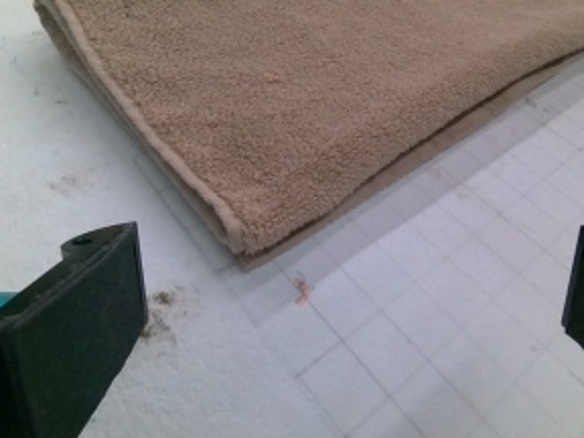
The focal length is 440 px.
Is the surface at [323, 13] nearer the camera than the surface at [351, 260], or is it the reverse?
I'd say the surface at [351, 260].
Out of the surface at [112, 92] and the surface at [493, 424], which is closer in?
The surface at [493, 424], by the look of it.
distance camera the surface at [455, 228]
Roughly 18.9 centimeters from the viewpoint.
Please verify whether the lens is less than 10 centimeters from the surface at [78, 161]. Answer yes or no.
No
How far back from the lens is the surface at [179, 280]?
Depth: 16.2 centimeters.
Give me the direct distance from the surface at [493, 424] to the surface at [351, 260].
Estimated: 7.4 centimeters.
